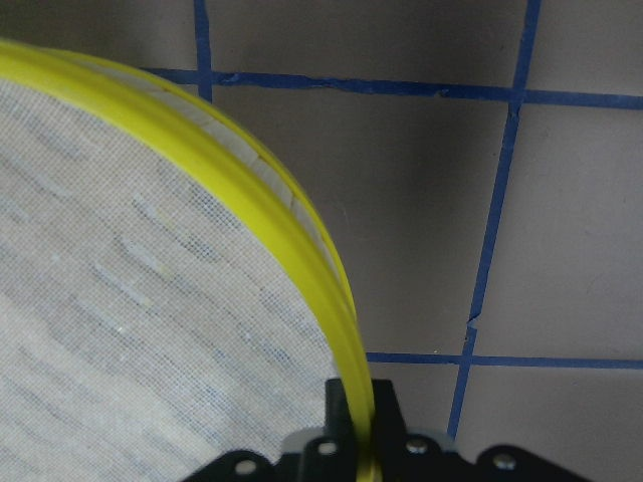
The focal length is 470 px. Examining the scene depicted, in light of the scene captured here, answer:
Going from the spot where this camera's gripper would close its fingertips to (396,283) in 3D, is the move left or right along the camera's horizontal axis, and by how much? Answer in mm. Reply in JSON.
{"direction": "right", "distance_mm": 51}

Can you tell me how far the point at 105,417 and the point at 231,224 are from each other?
9.3cm

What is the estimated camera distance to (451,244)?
1.289 ft

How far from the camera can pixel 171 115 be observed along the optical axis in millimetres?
97

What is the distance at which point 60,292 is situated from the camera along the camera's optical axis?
156mm

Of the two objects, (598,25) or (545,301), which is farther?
(545,301)

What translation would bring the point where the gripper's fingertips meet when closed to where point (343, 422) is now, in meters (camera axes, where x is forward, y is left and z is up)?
(-0.031, 0.006, 0.008)

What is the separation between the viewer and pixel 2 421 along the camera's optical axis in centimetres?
17.0

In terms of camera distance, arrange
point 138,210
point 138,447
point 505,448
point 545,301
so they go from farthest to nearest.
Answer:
point 545,301
point 138,447
point 138,210
point 505,448

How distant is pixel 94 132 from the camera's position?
13.3 centimetres

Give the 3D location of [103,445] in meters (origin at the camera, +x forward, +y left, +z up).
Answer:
(0.172, 0.081, -0.076)

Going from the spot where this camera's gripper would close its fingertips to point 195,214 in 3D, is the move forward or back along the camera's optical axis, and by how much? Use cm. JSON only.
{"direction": "back", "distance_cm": 2.1}

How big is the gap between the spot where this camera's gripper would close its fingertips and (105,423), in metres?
0.092

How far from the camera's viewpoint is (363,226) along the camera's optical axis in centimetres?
38.6

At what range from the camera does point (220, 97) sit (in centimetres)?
34.8

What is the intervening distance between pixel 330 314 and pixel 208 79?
0.932 ft

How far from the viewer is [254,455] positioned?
10.9 centimetres

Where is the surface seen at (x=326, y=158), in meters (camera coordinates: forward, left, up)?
(0.365, -0.002, 0.065)

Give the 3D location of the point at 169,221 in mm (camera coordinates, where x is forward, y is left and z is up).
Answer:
(143, 47, 6)

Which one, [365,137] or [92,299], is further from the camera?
[365,137]

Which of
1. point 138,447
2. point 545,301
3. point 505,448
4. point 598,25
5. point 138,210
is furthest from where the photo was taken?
point 545,301

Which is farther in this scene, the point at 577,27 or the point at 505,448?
the point at 577,27

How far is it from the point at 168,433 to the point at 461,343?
0.318m

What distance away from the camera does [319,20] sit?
33.1 cm

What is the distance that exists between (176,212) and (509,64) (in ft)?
0.978

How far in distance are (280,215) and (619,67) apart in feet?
1.171

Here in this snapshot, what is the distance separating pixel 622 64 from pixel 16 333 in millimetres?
410
